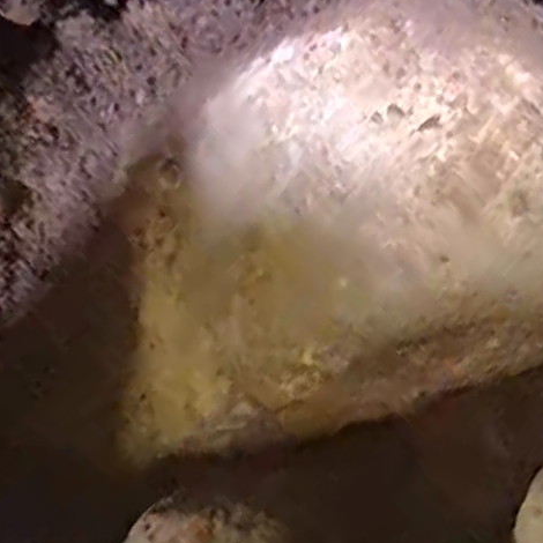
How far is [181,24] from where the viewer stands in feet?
1.78

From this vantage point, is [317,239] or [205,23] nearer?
[317,239]

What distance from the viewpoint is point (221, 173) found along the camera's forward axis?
46.4 cm

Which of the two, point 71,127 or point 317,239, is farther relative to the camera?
point 71,127

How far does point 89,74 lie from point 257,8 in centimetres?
12.4

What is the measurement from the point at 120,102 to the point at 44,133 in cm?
5.4

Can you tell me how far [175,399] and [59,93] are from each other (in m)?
0.23

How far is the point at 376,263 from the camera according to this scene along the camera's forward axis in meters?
0.37

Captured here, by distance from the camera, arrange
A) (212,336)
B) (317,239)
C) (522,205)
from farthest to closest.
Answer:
(212,336)
(317,239)
(522,205)

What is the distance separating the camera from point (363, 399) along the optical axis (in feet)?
1.48

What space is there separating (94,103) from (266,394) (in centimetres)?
24.7

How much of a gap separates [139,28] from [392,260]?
282mm

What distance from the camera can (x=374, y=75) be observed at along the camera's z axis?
398 millimetres

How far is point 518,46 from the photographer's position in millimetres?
372

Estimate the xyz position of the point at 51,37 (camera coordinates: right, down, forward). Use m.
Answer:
(-0.140, -0.151, 0.540)

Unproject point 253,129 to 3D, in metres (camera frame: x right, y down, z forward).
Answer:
(-0.009, -0.078, 0.448)

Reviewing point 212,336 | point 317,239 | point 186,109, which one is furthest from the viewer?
point 186,109

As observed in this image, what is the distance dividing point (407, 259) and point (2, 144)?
0.32m

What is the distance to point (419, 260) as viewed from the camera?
0.35 meters

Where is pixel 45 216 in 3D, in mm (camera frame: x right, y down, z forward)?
(-149, -37, 568)

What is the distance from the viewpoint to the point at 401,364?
0.41m

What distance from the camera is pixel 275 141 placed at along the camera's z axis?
1.408 feet

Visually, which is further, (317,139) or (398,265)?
(317,139)
